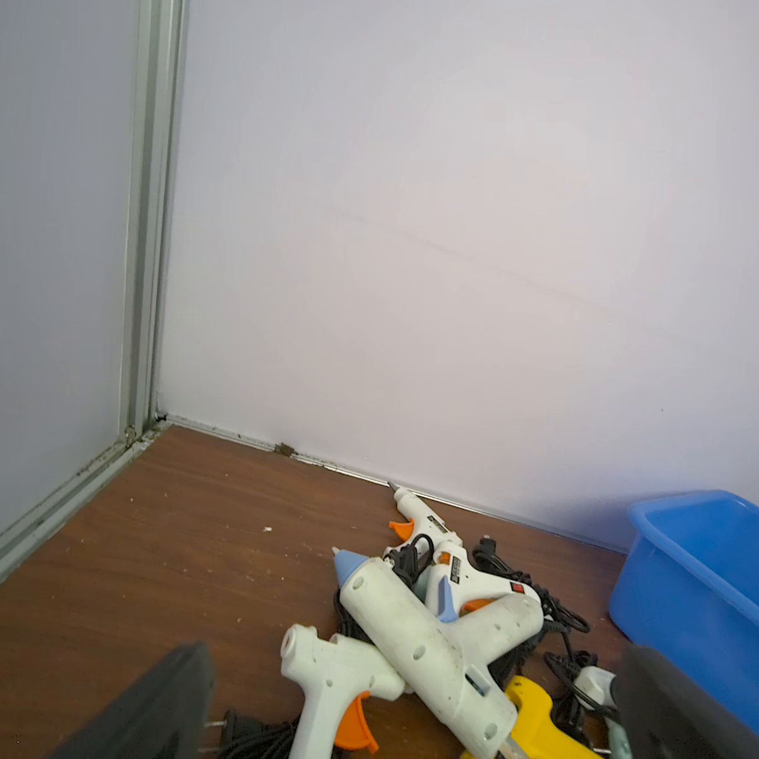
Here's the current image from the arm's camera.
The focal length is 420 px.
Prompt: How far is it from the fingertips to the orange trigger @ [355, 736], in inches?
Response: I estimate 8.7 in.

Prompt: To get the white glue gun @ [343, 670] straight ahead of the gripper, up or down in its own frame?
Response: Shift down.

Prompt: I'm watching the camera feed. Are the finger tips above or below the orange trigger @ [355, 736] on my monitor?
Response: In the frame, the finger tips are above the orange trigger @ [355, 736].

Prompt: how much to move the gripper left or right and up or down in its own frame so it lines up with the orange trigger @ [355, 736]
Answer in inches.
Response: The gripper should go 1.2 in to the left and 7.9 in down.

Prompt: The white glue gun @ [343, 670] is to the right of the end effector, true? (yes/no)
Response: no

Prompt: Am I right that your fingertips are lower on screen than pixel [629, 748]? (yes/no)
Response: No.

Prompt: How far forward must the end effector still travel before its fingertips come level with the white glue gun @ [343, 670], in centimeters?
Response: About 11.4 cm along the axis.

